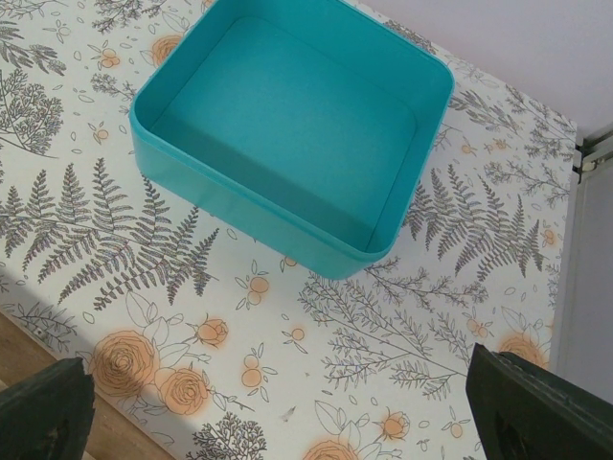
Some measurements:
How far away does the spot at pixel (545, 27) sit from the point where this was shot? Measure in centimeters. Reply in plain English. 38.6 cm.
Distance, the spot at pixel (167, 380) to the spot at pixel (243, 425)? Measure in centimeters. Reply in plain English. Roughly 5.5 cm.
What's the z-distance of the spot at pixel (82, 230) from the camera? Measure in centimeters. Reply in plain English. 26.0 cm or so.
